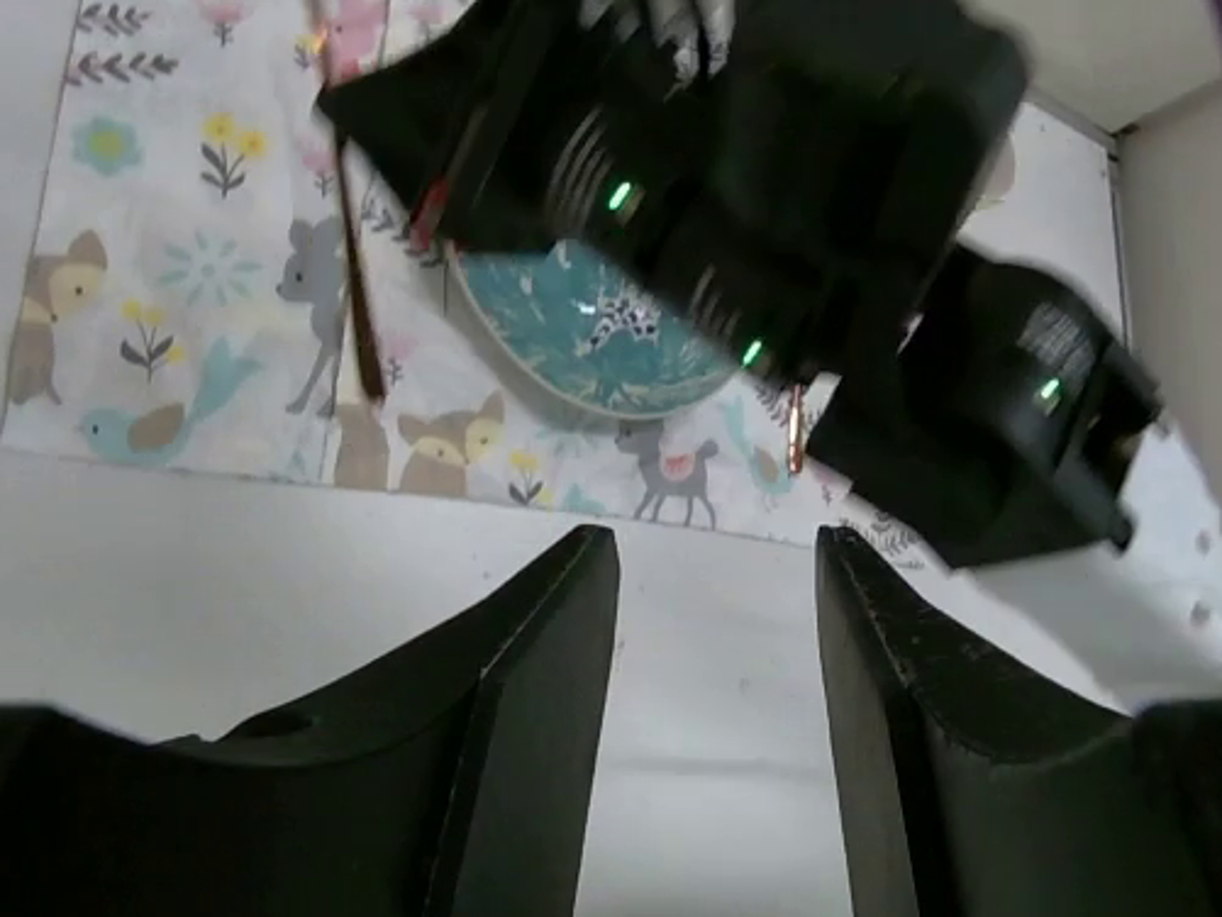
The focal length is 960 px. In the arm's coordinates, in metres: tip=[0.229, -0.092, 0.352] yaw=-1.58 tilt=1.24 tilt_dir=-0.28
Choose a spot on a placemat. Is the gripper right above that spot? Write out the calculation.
Placemat: pixel (181, 332)
Where the gripper would land: (251, 637)
Error right in the picture: about -0.044 m
Error up in the picture: about 0.131 m
Picture right, in the arm's axes = (cos(yaw), sin(yaw)) = (cos(-1.58), sin(-1.58)) = (-0.009, -1.000)
Picture up, in the arm's axes = (-sin(yaw), cos(yaw)) = (1.000, -0.009)
Move = error right * picture right + error up * picture up = -0.044 * (-0.009, -1.000) + 0.131 * (1.000, -0.009) = (0.131, 0.043) m
Target = tip + move = (0.229, -0.092) + (0.131, 0.043) = (0.360, -0.049) m
Length of the move = sqrt(0.131^2 + 0.043^2) = 0.138 m
Lined up (within 0.02 m)? 0.138 >= 0.02, so no
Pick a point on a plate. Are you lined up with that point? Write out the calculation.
Plate: pixel (564, 313)
Where the gripper would land: (251, 637)
Error right in the picture: about 0.137 m
Error up in the picture: about 0.181 m
Picture right, in the arm's axes = (cos(yaw), sin(yaw)) = (cos(-1.58), sin(-1.58)) = (-0.009, -1.000)
Picture up, in the arm's axes = (-sin(yaw), cos(yaw)) = (1.000, -0.009)
Move = error right * picture right + error up * picture up = 0.137 * (-0.009, -1.000) + 0.181 * (1.000, -0.009) = (0.180, -0.139) m
Target = tip + move = (0.229, -0.092) + (0.180, -0.139) = (0.409, -0.231) m
Length of the move = sqrt(0.180^2 + (-0.139)^2) = 0.227 m
Lined up (within 0.02 m)? 0.227 >= 0.02, so no
